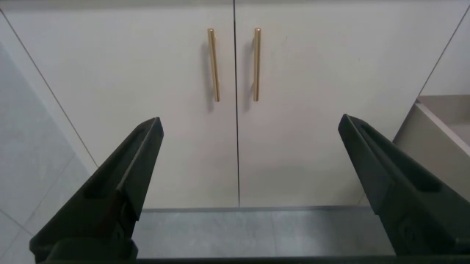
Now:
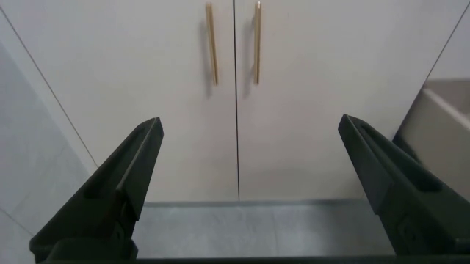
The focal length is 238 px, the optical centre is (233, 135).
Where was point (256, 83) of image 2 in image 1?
[256, 100]
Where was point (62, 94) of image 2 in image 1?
[70, 108]
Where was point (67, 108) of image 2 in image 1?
[74, 122]
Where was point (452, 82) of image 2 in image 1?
[444, 97]
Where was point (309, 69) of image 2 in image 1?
[306, 86]
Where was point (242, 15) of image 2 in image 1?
[243, 37]
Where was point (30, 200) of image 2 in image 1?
[39, 209]
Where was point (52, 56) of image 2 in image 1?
[61, 74]
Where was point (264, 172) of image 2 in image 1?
[264, 181]
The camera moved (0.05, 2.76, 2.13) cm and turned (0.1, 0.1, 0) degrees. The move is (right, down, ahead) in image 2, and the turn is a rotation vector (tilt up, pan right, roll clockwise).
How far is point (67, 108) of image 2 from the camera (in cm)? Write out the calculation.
In image 1: (74, 122)
Lens distortion: small
Corrected for the turn = (74, 122) rotated by (-0.1, -0.1, 0) degrees = (73, 122)
Disparity in y = 122 - 108 = 14 px
Pixels from centre = 122 - 135 = -13 px
Depth = (focal length * move down - pixels from centre * move ahead) / disparity = (238 * 2.76 - (-13) * 2.13) / 14 = (656.88 - (-27.69)) / 14 = 684.57 / 14 = 48.9 cm
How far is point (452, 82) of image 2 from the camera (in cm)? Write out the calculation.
In image 1: (444, 97)
Lens distortion: too large to triangulate
Depth: about 48.0 cm
